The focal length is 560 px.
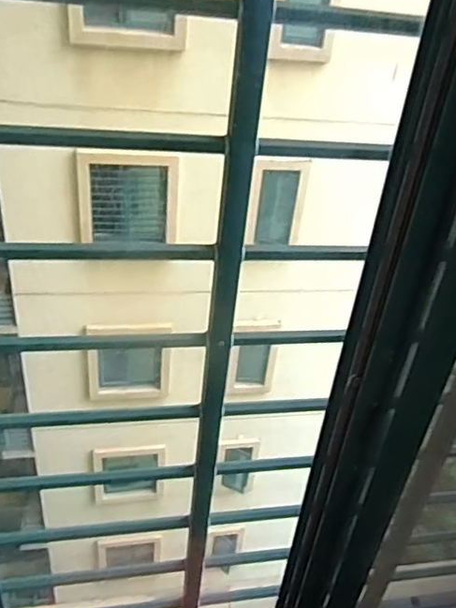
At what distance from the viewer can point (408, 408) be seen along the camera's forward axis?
1.979 feet

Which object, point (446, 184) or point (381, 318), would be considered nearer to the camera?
point (446, 184)

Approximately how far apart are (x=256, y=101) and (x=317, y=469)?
0.473m

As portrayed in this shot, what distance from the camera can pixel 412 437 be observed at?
626mm

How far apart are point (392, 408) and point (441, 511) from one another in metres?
0.690

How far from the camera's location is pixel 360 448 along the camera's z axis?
667mm

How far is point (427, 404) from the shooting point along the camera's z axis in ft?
1.924

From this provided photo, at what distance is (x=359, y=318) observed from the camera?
2.030 feet

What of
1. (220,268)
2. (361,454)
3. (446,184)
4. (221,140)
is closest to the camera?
(446,184)

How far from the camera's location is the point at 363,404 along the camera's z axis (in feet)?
2.059

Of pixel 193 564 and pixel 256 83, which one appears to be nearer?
pixel 256 83

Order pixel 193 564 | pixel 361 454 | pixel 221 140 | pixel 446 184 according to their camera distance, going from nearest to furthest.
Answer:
pixel 446 184 → pixel 221 140 → pixel 361 454 → pixel 193 564

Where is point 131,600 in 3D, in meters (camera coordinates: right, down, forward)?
(-0.183, 0.563, 1.051)

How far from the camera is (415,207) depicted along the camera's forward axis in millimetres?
516

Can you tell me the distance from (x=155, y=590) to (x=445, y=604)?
58.5 centimetres

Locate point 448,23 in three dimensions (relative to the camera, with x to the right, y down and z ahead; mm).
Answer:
(177, -223, 459)

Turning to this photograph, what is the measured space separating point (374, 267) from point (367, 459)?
0.791ft

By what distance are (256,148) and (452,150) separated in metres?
0.174

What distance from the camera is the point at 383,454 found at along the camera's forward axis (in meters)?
0.660

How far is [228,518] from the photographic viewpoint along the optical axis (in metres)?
0.850

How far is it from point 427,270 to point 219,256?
8.21 inches

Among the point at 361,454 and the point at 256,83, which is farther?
the point at 361,454

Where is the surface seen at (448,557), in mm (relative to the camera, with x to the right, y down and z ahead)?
(456, 523, 1145)
